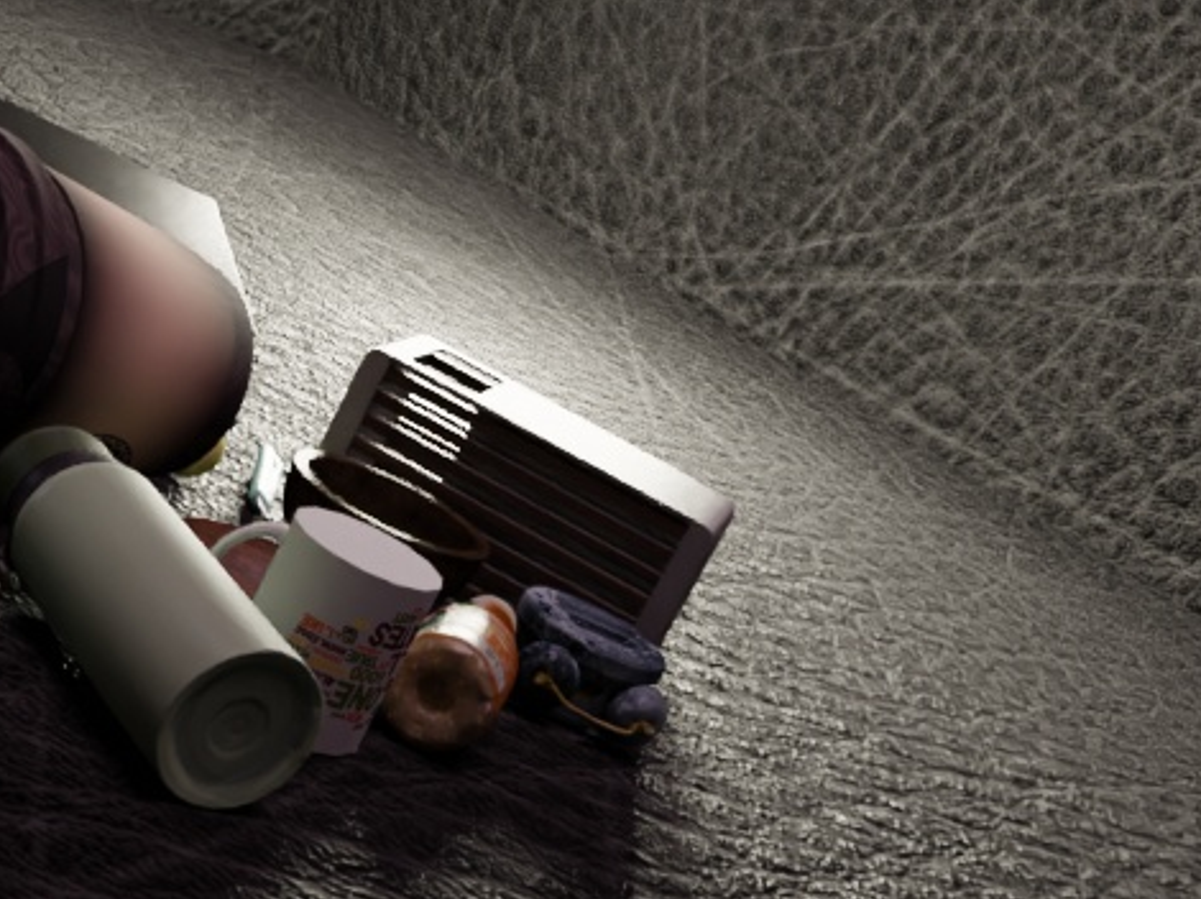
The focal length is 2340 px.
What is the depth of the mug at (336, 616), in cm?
108.3
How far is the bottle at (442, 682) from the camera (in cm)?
119.4
